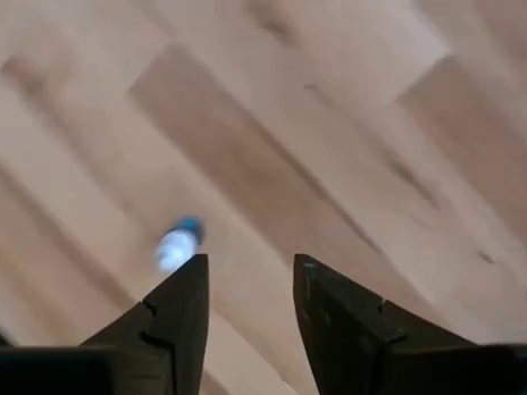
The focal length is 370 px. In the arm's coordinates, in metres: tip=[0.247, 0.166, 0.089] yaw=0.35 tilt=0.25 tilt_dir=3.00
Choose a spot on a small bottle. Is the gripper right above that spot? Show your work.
Small bottle: pixel (182, 240)
Going straight down, the gripper lands at: (277, 198)
Error right in the picture ≈ -0.045 m
Error up in the picture ≈ -0.018 m
Picture right, in the arm's axes = (cos(yaw), sin(yaw)) = (cos(0.35), sin(0.35)) = (0.939, 0.343)
Picture up, in the arm's axes = (-sin(yaw), cos(yaw)) = (-0.343, 0.939)
Move = error right × picture right + error up × picture up = -0.045 × (0.939, 0.343) + (-0.018) × (-0.343, 0.939) = (-0.036, -0.032) m
Goal = tip + move = (0.247, 0.166) + (-0.036, -0.032) = (0.211, 0.134) m
Distance to move = √((-0.036)² + (-0.032)²) = 0.048 m
Lined up (within 0.02 m)? 0.048 ≥ 0.02, so no
